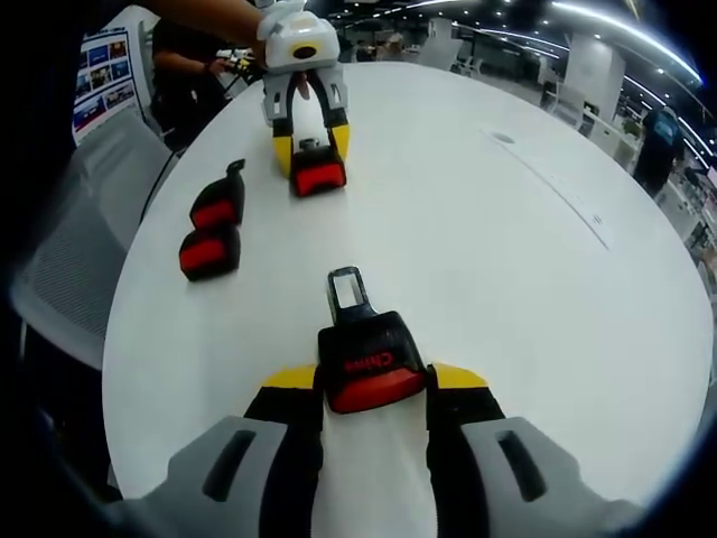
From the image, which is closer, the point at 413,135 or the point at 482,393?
the point at 482,393

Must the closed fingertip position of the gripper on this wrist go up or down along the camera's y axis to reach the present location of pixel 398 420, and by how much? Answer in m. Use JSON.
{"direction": "down", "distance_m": 0.021}

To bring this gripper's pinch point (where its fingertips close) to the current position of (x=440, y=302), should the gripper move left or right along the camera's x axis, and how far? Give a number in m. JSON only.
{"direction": "right", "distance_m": 0.046}

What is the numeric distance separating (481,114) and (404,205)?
16.54 inches

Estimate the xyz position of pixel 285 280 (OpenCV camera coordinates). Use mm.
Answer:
(-59, 11, 166)

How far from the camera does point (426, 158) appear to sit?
273 millimetres

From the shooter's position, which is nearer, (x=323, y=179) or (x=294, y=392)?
(x=294, y=392)

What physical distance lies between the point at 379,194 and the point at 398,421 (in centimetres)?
19.3

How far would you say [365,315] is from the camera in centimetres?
13.9

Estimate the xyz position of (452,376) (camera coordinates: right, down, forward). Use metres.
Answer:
(0.037, 0.047, 0.089)

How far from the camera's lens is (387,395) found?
0.323 feet

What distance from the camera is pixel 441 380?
8.7cm

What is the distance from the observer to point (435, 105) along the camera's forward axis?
43.8cm

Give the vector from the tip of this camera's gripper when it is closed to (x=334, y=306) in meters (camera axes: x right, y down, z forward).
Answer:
(-0.024, -0.036, 0.021)

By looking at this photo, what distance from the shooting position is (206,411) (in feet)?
0.342

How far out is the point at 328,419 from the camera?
0.354ft

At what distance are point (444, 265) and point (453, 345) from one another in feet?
0.203

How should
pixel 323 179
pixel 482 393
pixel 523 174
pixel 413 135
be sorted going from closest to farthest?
pixel 482 393 → pixel 323 179 → pixel 523 174 → pixel 413 135

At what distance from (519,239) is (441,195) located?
8.8 cm

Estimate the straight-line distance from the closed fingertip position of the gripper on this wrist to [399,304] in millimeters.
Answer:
48

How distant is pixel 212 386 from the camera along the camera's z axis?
0.380ft

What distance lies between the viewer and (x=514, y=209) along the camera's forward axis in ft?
0.692

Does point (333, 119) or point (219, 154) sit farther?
point (219, 154)

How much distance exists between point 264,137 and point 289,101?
18.4 centimetres

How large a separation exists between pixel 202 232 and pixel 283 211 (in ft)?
0.271

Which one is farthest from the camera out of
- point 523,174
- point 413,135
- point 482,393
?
point 413,135

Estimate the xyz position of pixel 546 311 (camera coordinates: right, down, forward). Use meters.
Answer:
(0.136, 0.034, 0.139)
